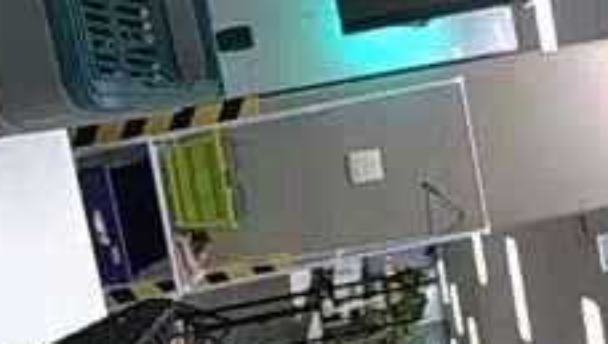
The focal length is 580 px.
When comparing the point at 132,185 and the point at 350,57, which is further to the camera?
the point at 350,57

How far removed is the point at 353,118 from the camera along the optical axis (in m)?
2.342

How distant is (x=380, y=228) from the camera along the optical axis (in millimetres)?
2367

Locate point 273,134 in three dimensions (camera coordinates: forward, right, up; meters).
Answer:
(2.384, -0.114, 0.152)

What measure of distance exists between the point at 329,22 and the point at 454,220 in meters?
0.950

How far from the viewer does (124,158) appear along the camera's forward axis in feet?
6.985

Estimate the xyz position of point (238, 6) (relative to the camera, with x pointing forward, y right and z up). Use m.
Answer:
(2.349, -0.252, 0.659)

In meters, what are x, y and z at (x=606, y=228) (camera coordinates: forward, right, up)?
(3.492, 1.948, -0.370)

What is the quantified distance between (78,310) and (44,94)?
22.02 inches

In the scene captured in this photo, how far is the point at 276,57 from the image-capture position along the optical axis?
2362mm

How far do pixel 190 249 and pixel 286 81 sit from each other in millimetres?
746

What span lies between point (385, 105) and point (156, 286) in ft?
3.736

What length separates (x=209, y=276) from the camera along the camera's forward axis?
2.366 m

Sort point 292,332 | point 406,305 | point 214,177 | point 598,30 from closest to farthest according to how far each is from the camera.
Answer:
point 214,177
point 598,30
point 292,332
point 406,305

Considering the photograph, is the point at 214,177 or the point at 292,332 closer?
the point at 214,177

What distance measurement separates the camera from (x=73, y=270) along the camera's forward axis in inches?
31.86

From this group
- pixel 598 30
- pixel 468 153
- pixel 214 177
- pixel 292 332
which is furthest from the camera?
pixel 292 332

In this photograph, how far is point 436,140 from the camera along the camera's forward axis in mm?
2315

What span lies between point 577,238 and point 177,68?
4.174 metres

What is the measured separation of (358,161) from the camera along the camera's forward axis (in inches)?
92.33

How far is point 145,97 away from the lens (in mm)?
388

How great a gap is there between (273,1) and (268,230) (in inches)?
36.26
